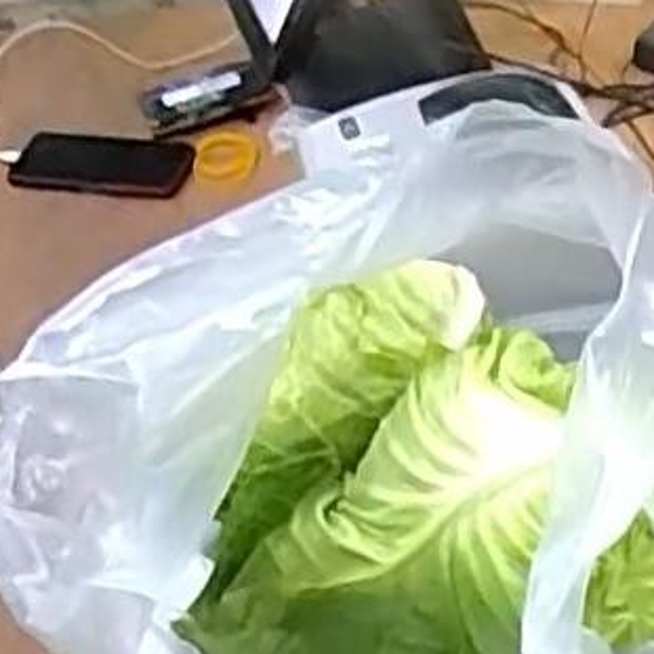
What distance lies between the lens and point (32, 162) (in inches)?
48.72

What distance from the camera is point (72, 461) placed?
0.590 meters

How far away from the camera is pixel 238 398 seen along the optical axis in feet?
1.882

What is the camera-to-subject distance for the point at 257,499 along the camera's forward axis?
693 millimetres

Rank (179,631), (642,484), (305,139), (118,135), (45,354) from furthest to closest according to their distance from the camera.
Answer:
(118,135), (305,139), (179,631), (45,354), (642,484)

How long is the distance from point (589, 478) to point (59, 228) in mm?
838

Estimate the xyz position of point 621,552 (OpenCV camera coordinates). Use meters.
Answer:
(0.134, 0.103, 0.619)

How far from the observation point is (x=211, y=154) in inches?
48.39

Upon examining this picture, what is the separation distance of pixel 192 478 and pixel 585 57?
79.7 cm

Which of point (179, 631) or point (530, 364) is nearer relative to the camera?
point (530, 364)

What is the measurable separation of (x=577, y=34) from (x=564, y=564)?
90.0cm

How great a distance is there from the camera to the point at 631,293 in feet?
1.735

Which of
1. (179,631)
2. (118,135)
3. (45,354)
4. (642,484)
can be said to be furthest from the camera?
(118,135)

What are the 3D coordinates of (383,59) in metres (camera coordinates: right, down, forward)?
(0.046, -0.219, 1.104)

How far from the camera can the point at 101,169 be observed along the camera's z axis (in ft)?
4.014

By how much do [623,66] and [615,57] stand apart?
1.1 centimetres

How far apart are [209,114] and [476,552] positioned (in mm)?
749

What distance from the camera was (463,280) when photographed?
0.740 metres

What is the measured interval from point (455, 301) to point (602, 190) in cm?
10.3

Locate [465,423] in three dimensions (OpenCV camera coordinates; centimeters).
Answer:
(6.2, 4.3, 61.0)

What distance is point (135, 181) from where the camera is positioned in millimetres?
1211

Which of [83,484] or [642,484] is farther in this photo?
[83,484]

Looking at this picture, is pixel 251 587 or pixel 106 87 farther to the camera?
pixel 106 87
